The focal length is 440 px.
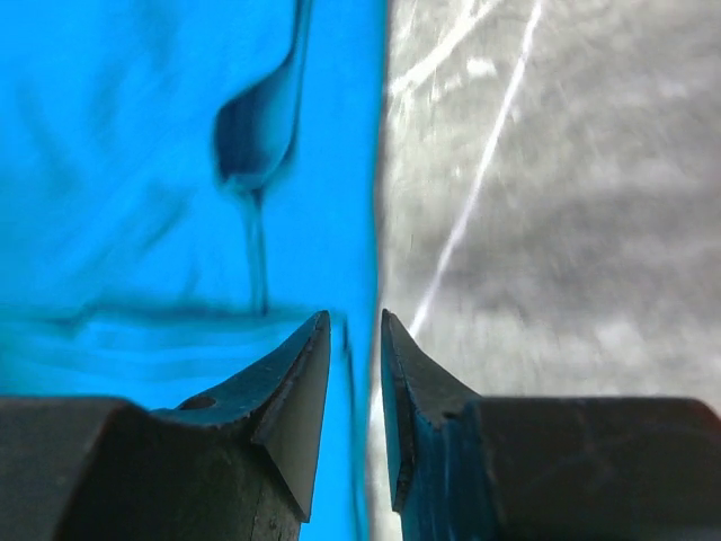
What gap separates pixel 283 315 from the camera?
18.1 cm

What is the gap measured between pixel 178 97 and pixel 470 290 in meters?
0.128

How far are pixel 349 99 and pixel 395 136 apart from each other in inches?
0.79

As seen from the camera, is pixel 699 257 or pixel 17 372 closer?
pixel 699 257

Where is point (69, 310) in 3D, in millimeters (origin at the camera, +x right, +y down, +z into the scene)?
(-139, 20, 203)

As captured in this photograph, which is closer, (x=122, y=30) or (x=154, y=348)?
(x=122, y=30)

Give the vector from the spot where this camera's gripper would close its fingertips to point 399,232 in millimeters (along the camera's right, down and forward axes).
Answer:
(16, -32, 17)

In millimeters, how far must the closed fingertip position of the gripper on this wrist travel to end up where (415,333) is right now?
40

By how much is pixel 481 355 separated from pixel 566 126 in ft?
0.298

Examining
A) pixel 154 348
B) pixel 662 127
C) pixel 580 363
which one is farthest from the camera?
pixel 154 348

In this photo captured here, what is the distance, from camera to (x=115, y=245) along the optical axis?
0.603 ft

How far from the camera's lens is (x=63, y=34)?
15.7 centimetres

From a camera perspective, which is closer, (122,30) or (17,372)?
(122,30)

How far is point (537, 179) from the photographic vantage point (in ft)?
0.491

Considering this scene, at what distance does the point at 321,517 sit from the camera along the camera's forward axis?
0.693 feet

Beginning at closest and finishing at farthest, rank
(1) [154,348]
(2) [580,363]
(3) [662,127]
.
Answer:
(3) [662,127] < (2) [580,363] < (1) [154,348]

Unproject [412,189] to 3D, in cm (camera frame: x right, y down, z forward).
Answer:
(1.6, -2.8, 15.9)

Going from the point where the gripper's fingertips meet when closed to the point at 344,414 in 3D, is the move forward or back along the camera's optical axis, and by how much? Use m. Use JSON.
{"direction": "forward", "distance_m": 0.044}

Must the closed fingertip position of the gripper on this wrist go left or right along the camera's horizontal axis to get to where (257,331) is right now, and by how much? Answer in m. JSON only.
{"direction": "left", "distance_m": 0.041}

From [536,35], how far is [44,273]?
0.725 ft

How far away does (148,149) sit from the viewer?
0.539 feet

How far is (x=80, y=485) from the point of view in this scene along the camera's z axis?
32 millimetres

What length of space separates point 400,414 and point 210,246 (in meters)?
0.123

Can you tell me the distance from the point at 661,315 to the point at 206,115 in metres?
0.178

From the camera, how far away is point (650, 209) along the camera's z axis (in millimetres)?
146

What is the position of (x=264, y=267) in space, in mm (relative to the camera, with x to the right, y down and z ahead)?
(-42, 0, 175)

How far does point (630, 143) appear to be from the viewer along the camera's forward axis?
0.140 m
